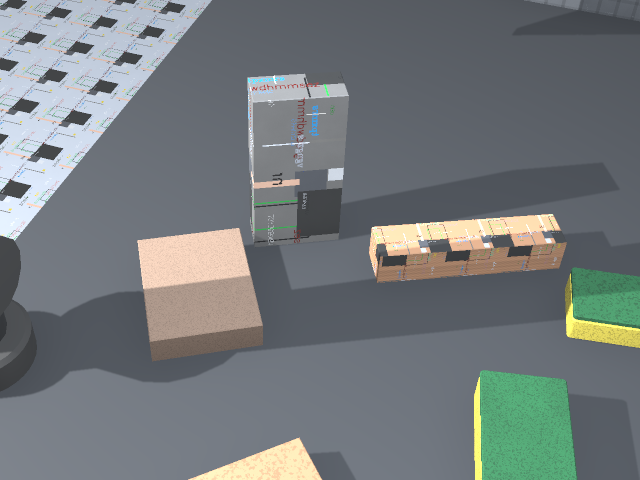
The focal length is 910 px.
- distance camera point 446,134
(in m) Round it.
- 1.06 m
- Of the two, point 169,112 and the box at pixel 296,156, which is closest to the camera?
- the box at pixel 296,156
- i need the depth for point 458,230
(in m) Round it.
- 0.88 m
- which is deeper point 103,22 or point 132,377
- point 103,22
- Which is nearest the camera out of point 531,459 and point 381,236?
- point 531,459
